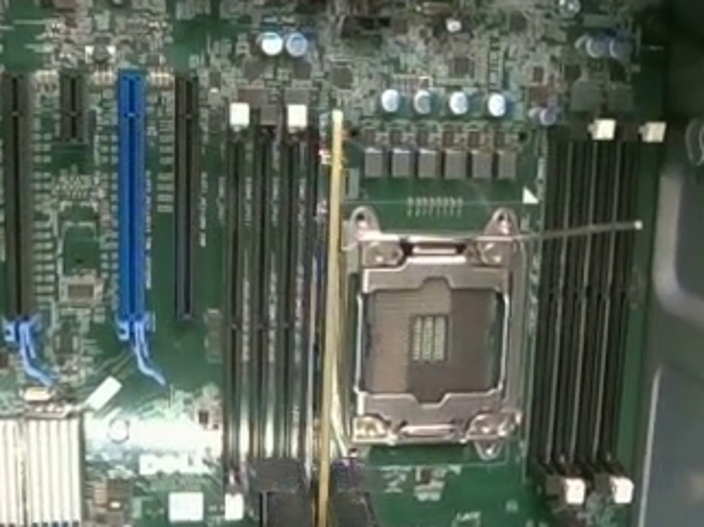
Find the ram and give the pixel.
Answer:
[329, 348]

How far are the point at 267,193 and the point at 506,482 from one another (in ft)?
0.518

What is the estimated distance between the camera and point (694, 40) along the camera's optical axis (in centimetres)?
33.7

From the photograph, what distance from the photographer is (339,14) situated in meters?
0.321

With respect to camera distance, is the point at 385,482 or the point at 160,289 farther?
the point at 385,482

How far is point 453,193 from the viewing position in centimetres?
34.3

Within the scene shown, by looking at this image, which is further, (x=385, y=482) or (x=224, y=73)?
(x=385, y=482)

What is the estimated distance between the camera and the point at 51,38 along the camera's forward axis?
300 millimetres

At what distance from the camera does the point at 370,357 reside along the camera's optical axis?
346 mm

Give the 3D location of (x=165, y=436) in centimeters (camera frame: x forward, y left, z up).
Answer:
(33.6, 7.4, -6.8)

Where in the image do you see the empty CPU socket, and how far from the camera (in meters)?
(433, 333), 0.349 meters

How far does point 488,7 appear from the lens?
333 millimetres

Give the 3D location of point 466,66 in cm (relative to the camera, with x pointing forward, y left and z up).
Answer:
(33.4, -4.4, 7.6)

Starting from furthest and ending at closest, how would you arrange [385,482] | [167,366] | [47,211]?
[385,482] > [167,366] > [47,211]

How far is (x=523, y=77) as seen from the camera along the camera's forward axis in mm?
341

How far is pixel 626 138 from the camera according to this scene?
337 millimetres

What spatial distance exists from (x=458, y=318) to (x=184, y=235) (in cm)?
11.4

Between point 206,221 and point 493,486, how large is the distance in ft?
0.535

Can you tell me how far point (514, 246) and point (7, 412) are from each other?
0.684ft
